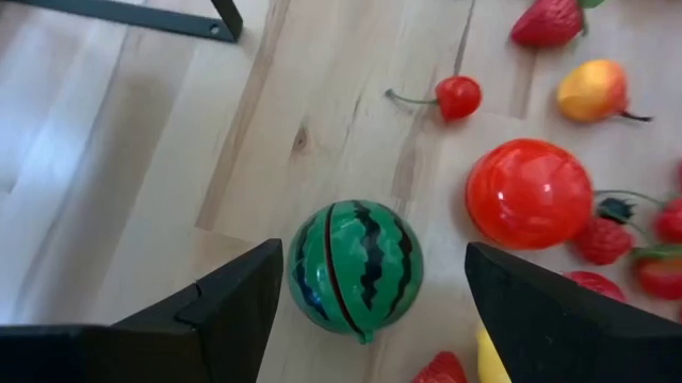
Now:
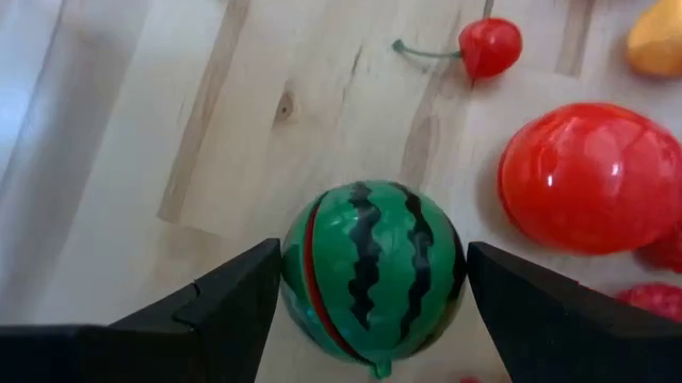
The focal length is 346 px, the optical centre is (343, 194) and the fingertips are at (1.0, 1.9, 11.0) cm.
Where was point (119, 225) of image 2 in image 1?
[163, 233]
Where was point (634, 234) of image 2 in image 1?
[559, 233]
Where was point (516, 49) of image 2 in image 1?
[477, 100]
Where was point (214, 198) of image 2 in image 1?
[242, 211]
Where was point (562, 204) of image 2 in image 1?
[509, 212]
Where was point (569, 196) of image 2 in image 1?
[514, 206]
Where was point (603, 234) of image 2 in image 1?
[540, 234]
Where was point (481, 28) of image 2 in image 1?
[451, 83]
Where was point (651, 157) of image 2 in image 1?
[568, 180]
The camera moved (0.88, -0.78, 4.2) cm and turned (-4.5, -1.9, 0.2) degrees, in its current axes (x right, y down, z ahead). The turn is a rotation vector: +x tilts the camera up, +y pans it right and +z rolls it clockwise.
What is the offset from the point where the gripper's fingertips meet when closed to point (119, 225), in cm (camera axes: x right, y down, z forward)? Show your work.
In image 1: (163, 233)
Lens distortion: small
Without the rotation = (163, 233) rotated by (4.5, 1.9, -0.2) degrees = (178, 206)
Parallax in x = 178 - 119 = 59 px
Pixels from centre = 178 - 343 = -165 px
Depth = (focal length · move right - pixels from centre · move ahead) / parallax = (346 · 0.88 - (-165) · 4.2) / 59 = (304.48 - (-693)) / 59 = 997.48 / 59 = 16.9 cm
Right of the camera ≈ -11.1 cm
Down from the camera ≈ 1.5 cm
From the fingertips = (right, down, depth) - fingertips = (-11.1, 1.5, 16.9) - (1.0, 1.9, 11.0) = (-12.1, -0.4, 5.9) cm
Would the fingertips close on that exact spot? no
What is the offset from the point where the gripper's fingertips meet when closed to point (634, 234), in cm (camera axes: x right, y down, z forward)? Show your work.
In image 1: (559, 233)
Lens distortion: small
Without the rotation = (559, 233) rotated by (4.5, 1.9, -0.2) degrees = (574, 205)
Parallax in x = 574 - 634 = -60 px
Pixels from centre = 574 - 343 = 231 px
Depth = (focal length · move right - pixels from centre · move ahead) / parallax = (346 · 0.88 - 231 · 4.2) / (-60) = (304.48 - 970.2) / (-60) = -665.72 / (-60) = 11.1 cm
Right of the camera ≈ 9.5 cm
Down from the camera ≈ 1.3 cm
From the fingertips = (right, down, depth) - fingertips = (9.5, 1.3, 11.1) - (1.0, 1.9, 11.0) = (8.5, -0.6, 0.1) cm
Would the fingertips close on that exact spot? no
